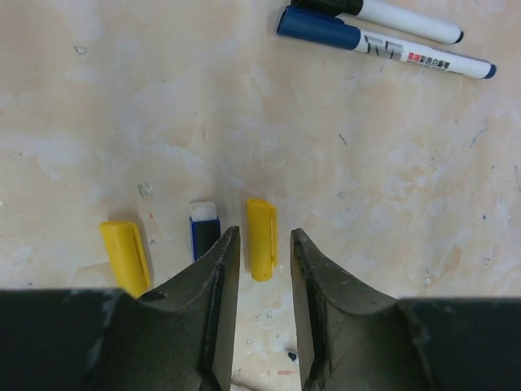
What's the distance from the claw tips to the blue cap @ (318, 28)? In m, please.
Right now, the blue cap @ (318, 28) is 0.101 m from the gripper tips.
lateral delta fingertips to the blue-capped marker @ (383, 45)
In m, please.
For the fingers to line up with the blue-capped marker @ (383, 45), the hand should shift 0.059 m right.
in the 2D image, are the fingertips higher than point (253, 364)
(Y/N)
Y.
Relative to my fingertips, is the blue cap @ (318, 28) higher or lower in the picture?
The blue cap @ (318, 28) is higher in the picture.
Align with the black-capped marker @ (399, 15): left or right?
In this image, the black-capped marker @ (399, 15) sits on the gripper's right.
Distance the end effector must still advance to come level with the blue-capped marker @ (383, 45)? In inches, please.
The approach-axis offset between the TCP and the blue-capped marker @ (383, 45) is 3.2 in.
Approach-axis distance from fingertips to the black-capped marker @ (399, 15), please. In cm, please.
Projected onto the approach axis, the distance from the fingertips to the black-capped marker @ (399, 15) comes to 9.4 cm.
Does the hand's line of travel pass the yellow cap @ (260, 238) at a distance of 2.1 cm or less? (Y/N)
Y
